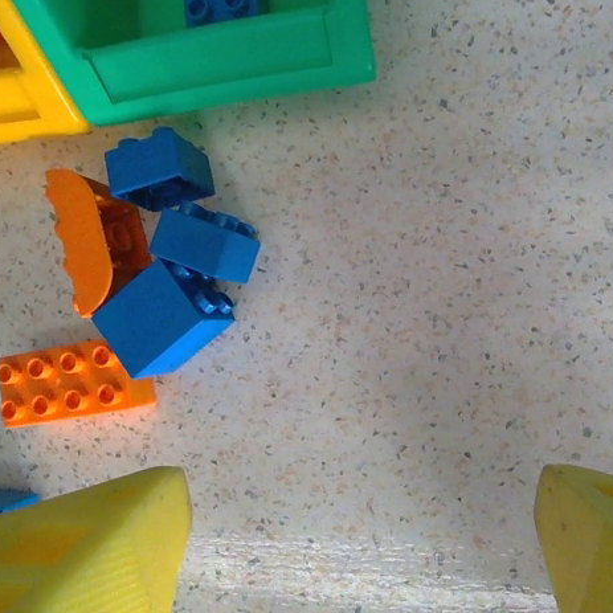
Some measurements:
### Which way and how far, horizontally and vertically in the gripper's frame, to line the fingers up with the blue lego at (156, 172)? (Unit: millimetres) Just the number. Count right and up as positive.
[-80, 27]

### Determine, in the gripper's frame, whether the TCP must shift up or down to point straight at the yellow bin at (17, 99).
up

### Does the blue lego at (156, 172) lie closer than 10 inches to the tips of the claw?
Yes.

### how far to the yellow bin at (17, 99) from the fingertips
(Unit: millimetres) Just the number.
211

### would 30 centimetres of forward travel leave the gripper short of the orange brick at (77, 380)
No.

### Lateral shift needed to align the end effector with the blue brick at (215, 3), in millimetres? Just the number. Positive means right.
-60

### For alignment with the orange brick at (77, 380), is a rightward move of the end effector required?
No.

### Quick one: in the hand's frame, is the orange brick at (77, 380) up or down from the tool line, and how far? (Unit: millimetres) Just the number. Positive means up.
-56

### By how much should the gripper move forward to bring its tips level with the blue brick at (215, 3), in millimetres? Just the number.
177

